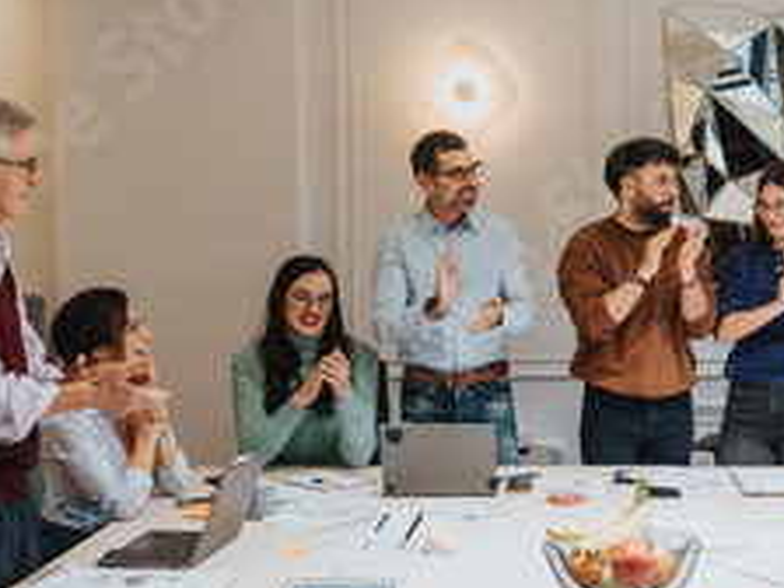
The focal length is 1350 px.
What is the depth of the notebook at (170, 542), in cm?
265.6
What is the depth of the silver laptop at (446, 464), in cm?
320.5
